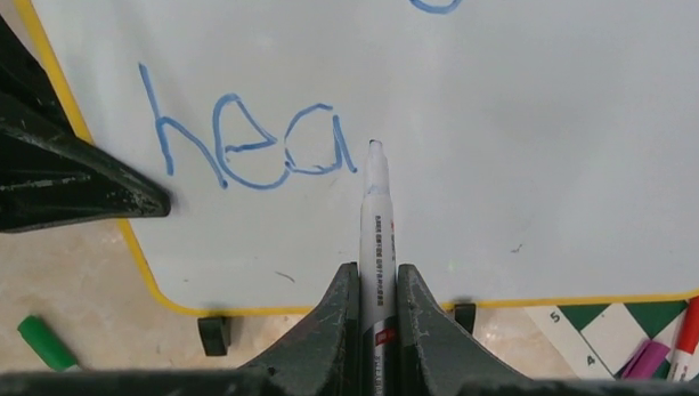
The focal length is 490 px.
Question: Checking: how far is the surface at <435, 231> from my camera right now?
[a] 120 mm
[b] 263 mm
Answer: [b]

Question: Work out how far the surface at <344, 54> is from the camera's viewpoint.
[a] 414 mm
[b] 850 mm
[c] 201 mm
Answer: [c]

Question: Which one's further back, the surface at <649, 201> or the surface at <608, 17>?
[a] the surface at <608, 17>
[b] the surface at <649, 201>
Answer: [b]

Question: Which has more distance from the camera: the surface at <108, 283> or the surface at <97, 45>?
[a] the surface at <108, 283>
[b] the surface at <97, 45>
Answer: [a]

